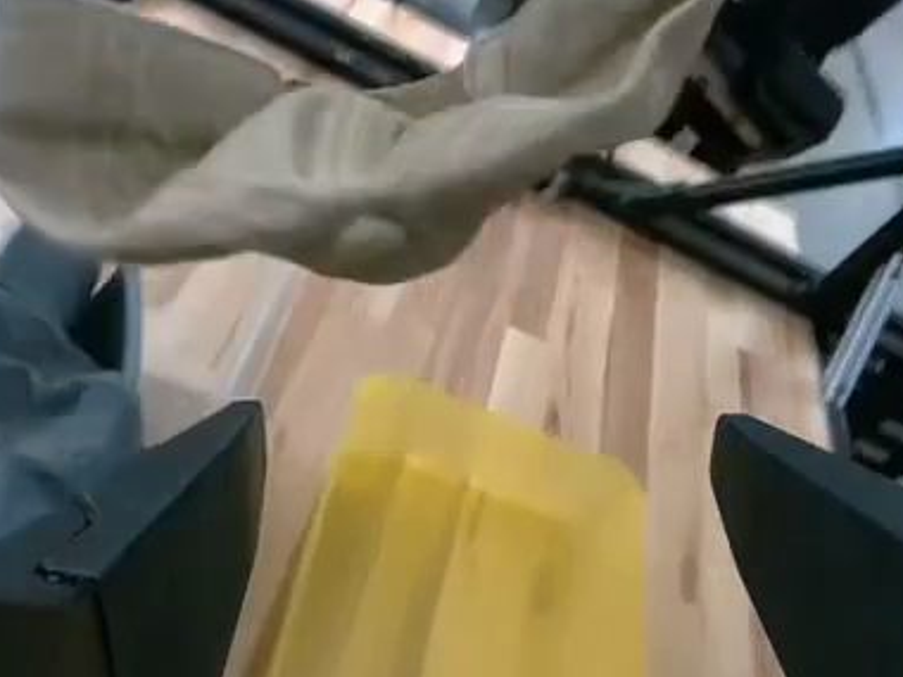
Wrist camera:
[request] If this photo were mirrored horizontally, which would appear on the left, the grey hat at <5, 359> or the tan hat at <350, 146>?
A: the grey hat B: the tan hat
[reply] B
[request] Which way would a fan aimed from the tan hat at <350, 146> at the grey hat at <5, 359> push the air, left or right as seen by the camera?
A: right B: left
[reply] B
